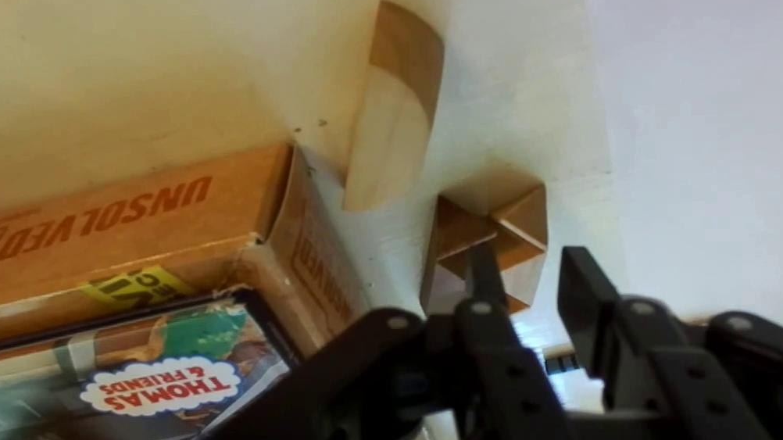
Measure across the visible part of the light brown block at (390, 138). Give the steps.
True size ≈ 6.3 cm
Edge pixels: (377, 206), (415, 15)
Apparent size = √((415 - 377)² + (206 - 15)²) = 195 px
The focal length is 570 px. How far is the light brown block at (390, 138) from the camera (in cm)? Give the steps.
Distance = focal length × true size / apparent size = 570 × 6.3 / 195 = 18.4 cm
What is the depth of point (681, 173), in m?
0.22
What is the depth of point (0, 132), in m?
0.20
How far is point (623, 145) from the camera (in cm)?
21.1
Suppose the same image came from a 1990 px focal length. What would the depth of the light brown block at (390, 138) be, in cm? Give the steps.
Distance = focal length × true size / apparent size = 1990 × 6.3 / 195 = 64.3 cm
